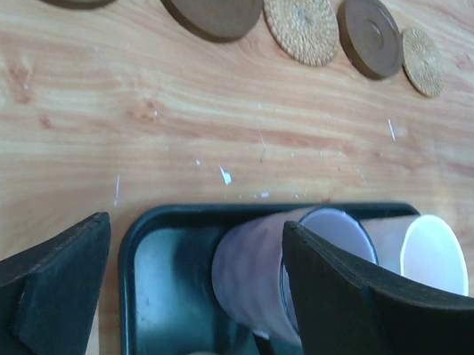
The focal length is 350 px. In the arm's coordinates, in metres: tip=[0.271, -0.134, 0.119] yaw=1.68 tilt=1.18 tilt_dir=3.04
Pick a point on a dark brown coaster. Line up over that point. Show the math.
Dark brown coaster: pixel (216, 1)
Spot straight below the gripper: (134, 240)
Gap right in the image ≈ 0.061 m
Gap up in the image ≈ 0.216 m
Image right, in the arm's axes = (cos(yaw), sin(yaw)) = (cos(1.68), sin(1.68)) = (-0.109, 0.994)
Image up, in the arm's axes = (-sin(yaw), cos(yaw)) = (-0.994, -0.109)
Move = gap right * image right + gap up * image up = 0.061 * (-0.109, 0.994) + 0.216 * (-0.994, -0.109) = (-0.221, 0.037) m
New position = tip + move = (0.271, -0.134) + (-0.221, 0.037) = (0.050, -0.097) m
Length of the move = sqrt((-0.221)^2 + 0.037^2) = 0.224 m
Lined up before the move (within 0.02 m)? 0.224 >= 0.02, so no
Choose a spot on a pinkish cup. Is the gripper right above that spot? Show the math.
Pinkish cup: pixel (249, 278)
Spot straight below the gripper: (134, 240)
Gap right in the image ≈ 0.066 m
Gap up in the image ≈ -0.021 m
Image right, in the arm's axes = (cos(yaw), sin(yaw)) = (cos(1.68), sin(1.68)) = (-0.109, 0.994)
Image up, in the arm's axes = (-sin(yaw), cos(yaw)) = (-0.994, -0.109)
Move = gap right * image right + gap up * image up = 0.066 * (-0.109, 0.994) + (-0.021) * (-0.994, -0.109) = (0.014, 0.068) m
New position = tip + move = (0.271, -0.134) + (0.014, 0.068) = (0.285, -0.066) m
Length of the move = sqrt(0.014^2 + 0.068^2) = 0.069 m
Lined up (within 0.02 m)? 0.069 >= 0.02, so no
